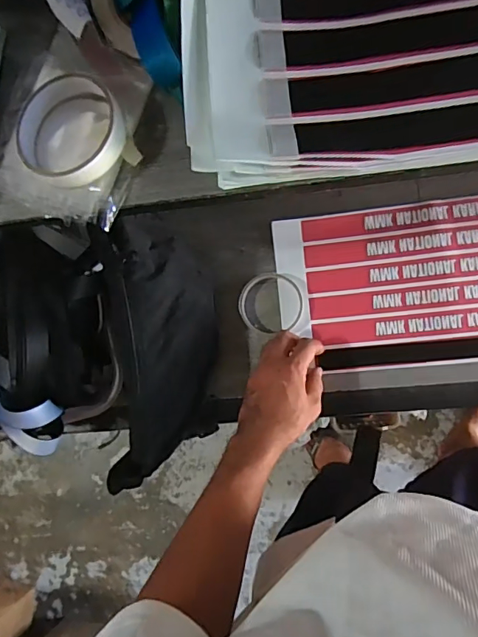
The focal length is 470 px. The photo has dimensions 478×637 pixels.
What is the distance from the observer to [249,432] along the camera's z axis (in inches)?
20.53

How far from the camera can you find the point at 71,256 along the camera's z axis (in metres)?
0.601

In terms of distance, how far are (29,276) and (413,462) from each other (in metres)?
1.168

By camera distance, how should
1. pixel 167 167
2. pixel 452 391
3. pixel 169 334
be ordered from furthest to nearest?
pixel 452 391, pixel 169 334, pixel 167 167

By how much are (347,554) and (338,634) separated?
2.36 inches

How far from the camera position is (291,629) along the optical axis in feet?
1.000

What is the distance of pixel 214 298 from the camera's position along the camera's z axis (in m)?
0.624

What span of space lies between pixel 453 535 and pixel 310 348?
25.9 cm

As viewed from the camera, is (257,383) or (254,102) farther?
(257,383)

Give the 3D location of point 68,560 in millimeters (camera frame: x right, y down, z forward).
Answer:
(-542, 769, 1481)

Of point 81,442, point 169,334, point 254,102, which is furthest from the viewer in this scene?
point 81,442

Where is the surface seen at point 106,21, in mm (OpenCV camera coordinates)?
(-100, -225, 352)

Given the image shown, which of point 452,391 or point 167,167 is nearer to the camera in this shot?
point 167,167

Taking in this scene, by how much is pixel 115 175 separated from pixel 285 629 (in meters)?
0.344

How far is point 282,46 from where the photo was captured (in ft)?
1.082

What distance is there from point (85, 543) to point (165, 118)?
146.9 cm

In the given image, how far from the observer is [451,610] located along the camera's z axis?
0.902ft

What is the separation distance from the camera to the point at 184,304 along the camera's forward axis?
0.569 meters

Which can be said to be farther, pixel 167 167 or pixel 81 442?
pixel 81 442

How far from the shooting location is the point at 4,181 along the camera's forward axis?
0.376 metres

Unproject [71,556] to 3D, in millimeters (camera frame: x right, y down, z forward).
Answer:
(-530, 751, 1473)

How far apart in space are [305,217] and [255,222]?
0.096 meters

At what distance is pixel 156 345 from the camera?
0.549 metres
